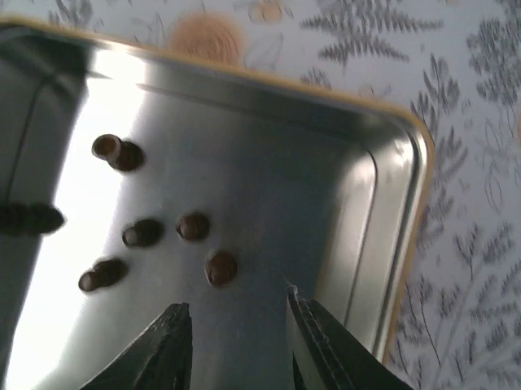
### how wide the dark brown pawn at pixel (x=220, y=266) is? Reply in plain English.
I'd say 1.7 centimetres.

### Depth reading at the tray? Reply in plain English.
Around 18.2 centimetres.

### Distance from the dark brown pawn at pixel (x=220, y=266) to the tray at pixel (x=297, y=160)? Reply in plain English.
6.7 centimetres or so.

